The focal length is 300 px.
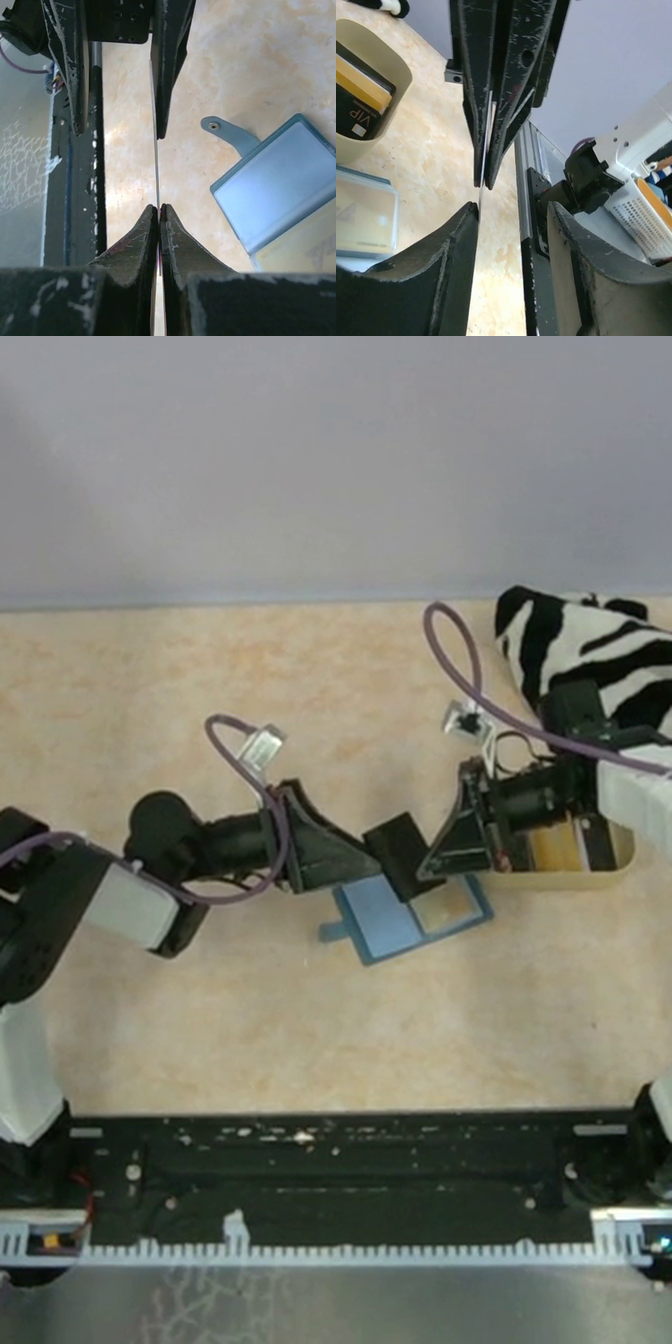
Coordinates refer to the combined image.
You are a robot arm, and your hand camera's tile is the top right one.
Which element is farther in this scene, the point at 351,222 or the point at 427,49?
the point at 427,49

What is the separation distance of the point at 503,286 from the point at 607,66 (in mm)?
566

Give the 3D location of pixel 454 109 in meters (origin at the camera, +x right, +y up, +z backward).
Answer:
(-0.084, 0.098, -0.512)

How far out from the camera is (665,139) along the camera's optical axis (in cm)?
41.0

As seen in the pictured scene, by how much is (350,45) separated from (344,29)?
0.067 ft

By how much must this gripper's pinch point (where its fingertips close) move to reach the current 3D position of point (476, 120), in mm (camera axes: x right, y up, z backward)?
(-20, 47, -31)

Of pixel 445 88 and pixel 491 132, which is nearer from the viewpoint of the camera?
pixel 491 132

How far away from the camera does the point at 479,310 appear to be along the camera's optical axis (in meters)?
0.31

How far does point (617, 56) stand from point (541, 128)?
0.25 m

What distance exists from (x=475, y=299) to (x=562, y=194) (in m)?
0.24

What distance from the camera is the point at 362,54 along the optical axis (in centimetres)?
37.6

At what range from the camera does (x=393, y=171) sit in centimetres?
32.8

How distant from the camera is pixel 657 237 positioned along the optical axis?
0.87 m

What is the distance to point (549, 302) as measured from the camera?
407 millimetres

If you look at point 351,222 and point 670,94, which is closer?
point 351,222

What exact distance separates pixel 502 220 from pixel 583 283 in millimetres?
374

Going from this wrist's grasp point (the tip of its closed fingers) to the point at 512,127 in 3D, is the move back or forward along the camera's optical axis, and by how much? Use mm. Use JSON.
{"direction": "forward", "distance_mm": 65}

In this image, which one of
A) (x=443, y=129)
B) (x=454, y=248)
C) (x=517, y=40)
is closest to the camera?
(x=454, y=248)

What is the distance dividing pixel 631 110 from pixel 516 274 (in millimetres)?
574

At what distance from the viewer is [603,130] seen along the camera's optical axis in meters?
0.81

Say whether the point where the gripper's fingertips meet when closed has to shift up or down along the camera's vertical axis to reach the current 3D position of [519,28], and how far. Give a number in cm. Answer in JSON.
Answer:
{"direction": "up", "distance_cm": 9.5}

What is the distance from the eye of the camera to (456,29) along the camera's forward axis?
7.41 inches

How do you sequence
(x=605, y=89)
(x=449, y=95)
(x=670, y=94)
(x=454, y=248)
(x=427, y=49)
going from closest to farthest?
(x=454, y=248) < (x=670, y=94) < (x=449, y=95) < (x=427, y=49) < (x=605, y=89)

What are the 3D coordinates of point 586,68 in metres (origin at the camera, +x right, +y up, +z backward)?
(0.194, 0.234, -0.705)

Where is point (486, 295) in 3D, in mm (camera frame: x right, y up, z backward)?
(-19, -140, -331)

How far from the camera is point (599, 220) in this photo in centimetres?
77.0

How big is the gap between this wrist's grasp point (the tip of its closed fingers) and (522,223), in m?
0.34
